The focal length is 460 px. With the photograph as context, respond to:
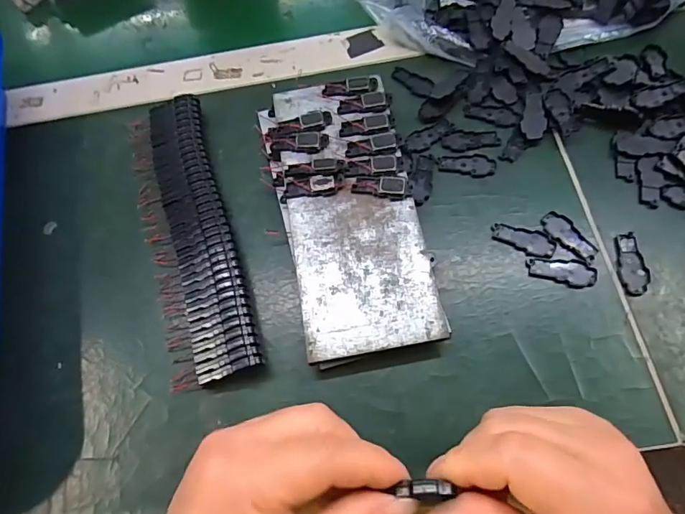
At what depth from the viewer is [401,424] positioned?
251mm

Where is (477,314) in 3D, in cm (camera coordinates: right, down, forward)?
(8.1, 3.5, 27.4)

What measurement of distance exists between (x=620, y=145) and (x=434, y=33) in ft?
0.50

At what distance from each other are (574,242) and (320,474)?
211mm

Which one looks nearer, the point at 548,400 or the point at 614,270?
the point at 548,400

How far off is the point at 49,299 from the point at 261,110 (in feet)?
0.64

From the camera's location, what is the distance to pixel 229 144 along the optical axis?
1.112ft

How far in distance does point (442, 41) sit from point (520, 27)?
0.06 meters

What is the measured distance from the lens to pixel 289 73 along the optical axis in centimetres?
36.5

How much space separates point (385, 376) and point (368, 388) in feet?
0.04

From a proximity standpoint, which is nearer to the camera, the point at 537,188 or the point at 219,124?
the point at 537,188

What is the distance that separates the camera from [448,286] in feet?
0.93

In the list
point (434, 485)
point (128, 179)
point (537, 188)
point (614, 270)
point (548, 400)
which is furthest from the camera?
point (128, 179)

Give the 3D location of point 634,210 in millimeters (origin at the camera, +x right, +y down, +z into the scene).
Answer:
(185, -29, 291)

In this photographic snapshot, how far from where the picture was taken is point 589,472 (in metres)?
0.16

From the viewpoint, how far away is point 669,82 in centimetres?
31.8

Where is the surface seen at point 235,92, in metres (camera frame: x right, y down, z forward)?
(-0.083, -0.128, 0.358)

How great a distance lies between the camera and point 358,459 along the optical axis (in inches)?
6.94

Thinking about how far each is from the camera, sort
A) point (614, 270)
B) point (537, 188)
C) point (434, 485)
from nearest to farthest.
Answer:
point (434, 485)
point (614, 270)
point (537, 188)

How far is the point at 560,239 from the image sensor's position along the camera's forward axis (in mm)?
286

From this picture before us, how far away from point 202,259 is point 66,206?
0.13 meters

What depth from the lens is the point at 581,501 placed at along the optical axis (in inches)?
6.10
